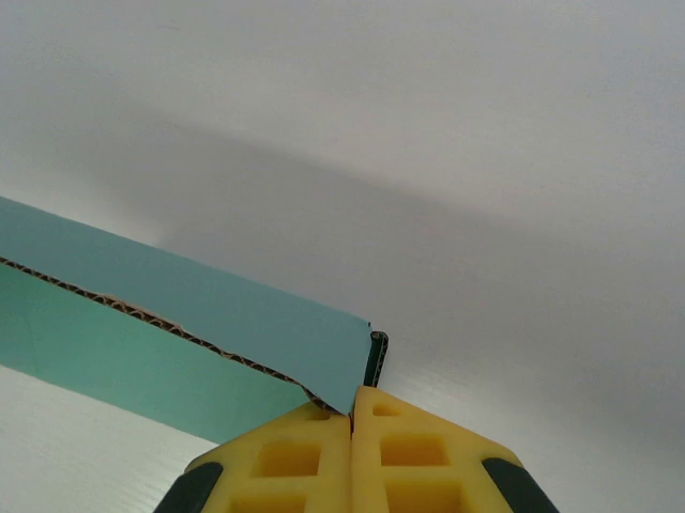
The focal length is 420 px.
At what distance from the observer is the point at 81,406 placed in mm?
226

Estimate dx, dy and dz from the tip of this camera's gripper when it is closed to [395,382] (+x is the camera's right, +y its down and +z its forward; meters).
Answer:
(0.024, 0.026, 0.111)

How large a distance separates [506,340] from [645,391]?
6.3cm

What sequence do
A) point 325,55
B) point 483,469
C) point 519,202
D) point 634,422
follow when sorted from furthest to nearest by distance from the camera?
1. point 325,55
2. point 519,202
3. point 634,422
4. point 483,469

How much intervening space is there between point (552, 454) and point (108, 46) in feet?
1.245

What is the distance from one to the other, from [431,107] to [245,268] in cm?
14.4

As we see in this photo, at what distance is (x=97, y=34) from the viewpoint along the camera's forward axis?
0.309 metres

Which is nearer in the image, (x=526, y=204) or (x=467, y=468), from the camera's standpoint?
(x=467, y=468)

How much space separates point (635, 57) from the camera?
0.236m

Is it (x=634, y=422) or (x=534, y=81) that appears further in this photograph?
(x=534, y=81)

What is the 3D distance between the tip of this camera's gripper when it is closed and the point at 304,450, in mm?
23

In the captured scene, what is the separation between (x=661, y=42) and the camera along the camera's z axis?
236 mm

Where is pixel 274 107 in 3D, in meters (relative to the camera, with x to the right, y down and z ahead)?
(-0.045, -0.094, 0.264)

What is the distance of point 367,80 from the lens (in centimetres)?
25.9

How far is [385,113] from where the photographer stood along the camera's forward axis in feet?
0.821

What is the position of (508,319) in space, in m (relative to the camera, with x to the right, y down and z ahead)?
(0.081, 0.031, 0.205)

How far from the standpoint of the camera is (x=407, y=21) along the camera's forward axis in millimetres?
268

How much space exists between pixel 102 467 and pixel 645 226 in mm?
304

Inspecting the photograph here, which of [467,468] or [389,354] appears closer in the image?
[467,468]

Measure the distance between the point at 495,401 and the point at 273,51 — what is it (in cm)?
25.0

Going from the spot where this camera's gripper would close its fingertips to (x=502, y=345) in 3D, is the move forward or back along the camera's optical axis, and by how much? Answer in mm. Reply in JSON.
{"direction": "forward", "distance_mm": 109}

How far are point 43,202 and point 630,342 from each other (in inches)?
13.73

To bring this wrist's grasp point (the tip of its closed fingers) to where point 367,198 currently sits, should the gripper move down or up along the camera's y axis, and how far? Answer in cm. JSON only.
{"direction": "up", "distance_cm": 6.8}

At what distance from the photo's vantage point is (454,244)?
221 mm

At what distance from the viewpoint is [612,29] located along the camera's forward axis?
0.243 metres

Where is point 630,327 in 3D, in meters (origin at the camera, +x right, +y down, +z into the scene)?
(0.135, 0.034, 0.195)

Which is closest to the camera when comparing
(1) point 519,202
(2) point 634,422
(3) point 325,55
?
(2) point 634,422
